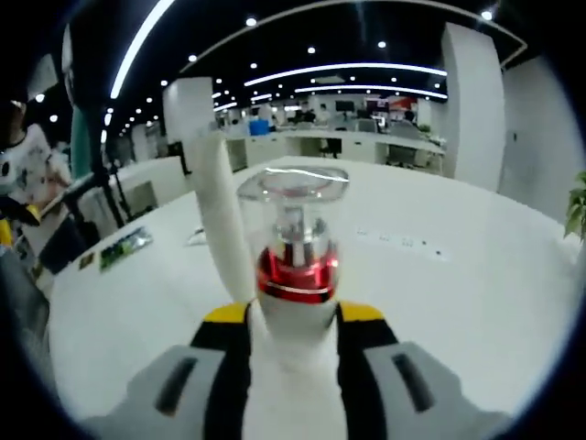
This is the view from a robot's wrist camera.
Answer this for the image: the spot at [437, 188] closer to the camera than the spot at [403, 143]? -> yes
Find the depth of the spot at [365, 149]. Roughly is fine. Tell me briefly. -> Roughly 191 centimetres.
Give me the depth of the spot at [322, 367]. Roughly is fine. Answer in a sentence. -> The spot at [322, 367] sits about 14 centimetres away.
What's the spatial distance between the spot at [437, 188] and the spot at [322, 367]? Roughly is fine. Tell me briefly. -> roughly 64 centimetres
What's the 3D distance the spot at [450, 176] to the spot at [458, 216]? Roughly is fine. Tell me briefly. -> About 216 centimetres.
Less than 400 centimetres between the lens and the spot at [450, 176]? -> yes
